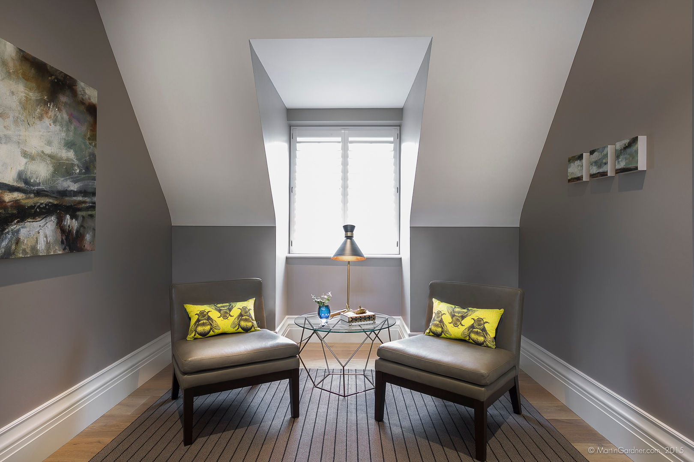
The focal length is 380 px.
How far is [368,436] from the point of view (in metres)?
2.17

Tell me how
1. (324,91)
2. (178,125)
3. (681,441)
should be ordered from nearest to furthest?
(681,441) → (178,125) → (324,91)

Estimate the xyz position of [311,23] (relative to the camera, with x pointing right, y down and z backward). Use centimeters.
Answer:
(-22, -130, -237)

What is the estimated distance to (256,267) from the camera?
3.51 meters

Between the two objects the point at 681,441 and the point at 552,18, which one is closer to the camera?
the point at 681,441

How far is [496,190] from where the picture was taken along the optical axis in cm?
329

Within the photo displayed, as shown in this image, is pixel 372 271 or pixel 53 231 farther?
pixel 372 271

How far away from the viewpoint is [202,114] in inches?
112

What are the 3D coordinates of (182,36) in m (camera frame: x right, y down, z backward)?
(-1.06, -1.26, -2.44)

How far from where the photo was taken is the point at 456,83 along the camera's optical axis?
2664mm

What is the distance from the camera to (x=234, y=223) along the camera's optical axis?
11.6 feet

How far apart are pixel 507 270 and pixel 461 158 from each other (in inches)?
47.2

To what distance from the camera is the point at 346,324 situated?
267 cm

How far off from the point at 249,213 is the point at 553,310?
2.64 metres

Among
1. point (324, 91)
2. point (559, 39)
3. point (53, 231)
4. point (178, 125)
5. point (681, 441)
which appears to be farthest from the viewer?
point (324, 91)

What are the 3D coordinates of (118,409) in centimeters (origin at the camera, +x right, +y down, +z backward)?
(-150, 118, -248)

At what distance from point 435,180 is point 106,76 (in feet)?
8.29

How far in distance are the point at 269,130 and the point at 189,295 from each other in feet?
4.82

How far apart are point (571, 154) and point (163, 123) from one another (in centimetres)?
296

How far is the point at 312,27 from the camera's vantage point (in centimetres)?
240

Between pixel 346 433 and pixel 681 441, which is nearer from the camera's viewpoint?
pixel 681 441

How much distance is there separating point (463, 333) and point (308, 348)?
1.75 m

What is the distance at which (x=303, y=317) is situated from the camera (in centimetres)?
287
